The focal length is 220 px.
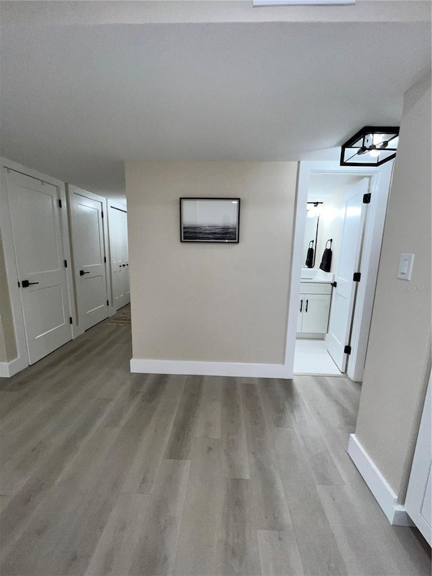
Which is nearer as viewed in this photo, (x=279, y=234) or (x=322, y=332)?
(x=279, y=234)

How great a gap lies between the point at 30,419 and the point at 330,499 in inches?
85.3

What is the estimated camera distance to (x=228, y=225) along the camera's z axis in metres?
2.15

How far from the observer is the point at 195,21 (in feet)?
2.62

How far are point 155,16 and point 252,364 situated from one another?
2499mm

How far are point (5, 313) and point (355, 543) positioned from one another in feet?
10.5

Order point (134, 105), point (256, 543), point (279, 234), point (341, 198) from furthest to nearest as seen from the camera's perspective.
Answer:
point (341, 198) → point (279, 234) → point (134, 105) → point (256, 543)

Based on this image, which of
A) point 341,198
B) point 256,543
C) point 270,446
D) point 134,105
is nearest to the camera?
point 256,543

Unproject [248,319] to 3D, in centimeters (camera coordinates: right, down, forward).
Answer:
(35, 33, 233)

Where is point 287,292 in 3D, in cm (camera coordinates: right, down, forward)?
(74, 5, 227)

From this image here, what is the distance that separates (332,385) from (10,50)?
3184 mm

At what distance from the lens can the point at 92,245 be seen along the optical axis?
12.0 feet

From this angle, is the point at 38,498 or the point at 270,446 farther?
the point at 270,446

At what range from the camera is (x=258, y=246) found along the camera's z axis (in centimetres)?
220

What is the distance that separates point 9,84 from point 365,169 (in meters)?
2.63

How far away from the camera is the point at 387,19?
0.78m

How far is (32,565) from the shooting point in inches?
37.3

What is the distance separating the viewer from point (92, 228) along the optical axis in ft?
11.9

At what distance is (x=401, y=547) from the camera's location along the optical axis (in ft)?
3.39

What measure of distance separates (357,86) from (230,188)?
1.17 m

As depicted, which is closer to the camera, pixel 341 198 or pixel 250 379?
pixel 250 379

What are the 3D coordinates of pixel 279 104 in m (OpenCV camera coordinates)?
(0.35, -1.02, 1.22)

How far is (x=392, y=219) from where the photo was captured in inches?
47.7
